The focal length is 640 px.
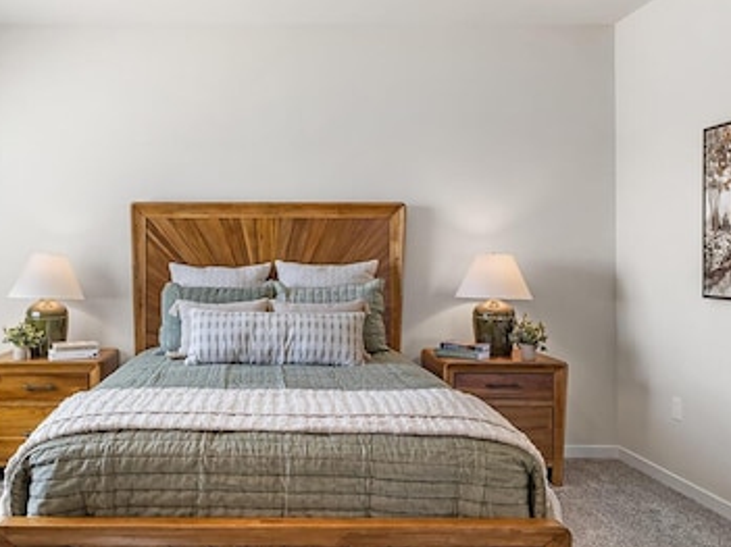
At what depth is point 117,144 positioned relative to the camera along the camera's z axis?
12.3 feet

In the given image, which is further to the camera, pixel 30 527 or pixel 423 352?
pixel 423 352

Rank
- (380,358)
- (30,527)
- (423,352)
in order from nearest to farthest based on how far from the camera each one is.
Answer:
(30,527) → (380,358) → (423,352)

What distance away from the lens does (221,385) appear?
2.46 meters

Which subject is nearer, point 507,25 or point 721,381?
point 721,381

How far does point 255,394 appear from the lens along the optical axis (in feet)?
7.04

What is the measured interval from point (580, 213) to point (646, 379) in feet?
3.45

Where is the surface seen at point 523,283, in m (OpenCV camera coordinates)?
(0.86, 0.06, 3.73)

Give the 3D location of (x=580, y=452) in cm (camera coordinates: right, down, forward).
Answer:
(130, 111, 413)

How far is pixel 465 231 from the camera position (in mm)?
4064

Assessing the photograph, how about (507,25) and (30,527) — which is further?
(507,25)

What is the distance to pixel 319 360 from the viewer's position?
2.99 metres

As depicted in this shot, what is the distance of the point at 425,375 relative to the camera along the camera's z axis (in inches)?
111

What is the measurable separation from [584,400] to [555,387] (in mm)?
641

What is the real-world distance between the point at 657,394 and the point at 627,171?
131cm

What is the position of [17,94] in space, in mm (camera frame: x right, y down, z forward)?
(-2096, -1079, 3674)

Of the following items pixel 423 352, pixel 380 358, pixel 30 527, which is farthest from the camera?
pixel 423 352

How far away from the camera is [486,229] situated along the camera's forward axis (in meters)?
4.08

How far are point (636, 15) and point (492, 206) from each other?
1.33 meters

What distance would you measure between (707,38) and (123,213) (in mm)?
3229

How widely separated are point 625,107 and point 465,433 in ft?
9.50

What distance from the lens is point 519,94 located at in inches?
161

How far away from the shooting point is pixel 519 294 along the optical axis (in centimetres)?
368
